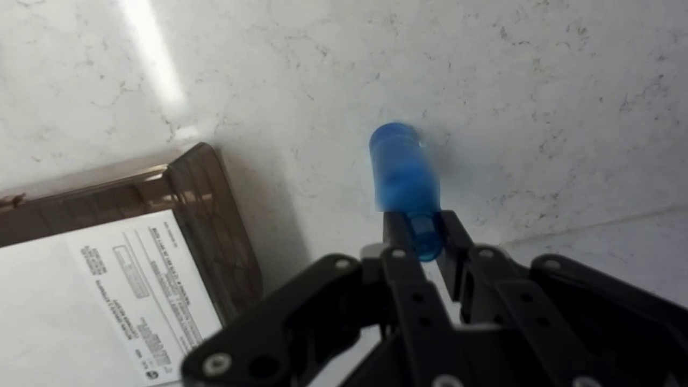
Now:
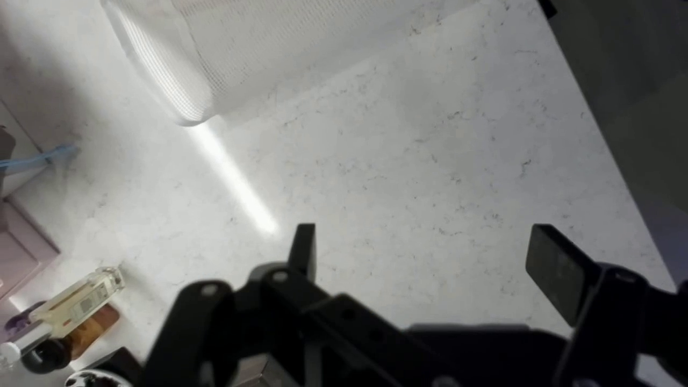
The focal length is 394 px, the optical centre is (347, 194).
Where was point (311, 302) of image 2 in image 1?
on the gripper
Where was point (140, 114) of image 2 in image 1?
out of view
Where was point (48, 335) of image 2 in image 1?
out of view
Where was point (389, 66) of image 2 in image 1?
out of view
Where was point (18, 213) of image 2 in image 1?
out of view
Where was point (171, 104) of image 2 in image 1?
out of view
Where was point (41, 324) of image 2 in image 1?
out of view
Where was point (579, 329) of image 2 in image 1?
on the gripper
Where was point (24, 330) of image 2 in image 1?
out of view
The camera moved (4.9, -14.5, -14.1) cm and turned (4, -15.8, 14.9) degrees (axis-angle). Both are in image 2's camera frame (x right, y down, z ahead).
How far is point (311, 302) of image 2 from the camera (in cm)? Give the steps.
In image 1: it moves with the camera, so can't triangulate
Estimated depth: about 9.8 cm
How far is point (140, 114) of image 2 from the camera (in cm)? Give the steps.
In image 1: out of view, so can't triangulate
Estimated depth: about 36.6 cm
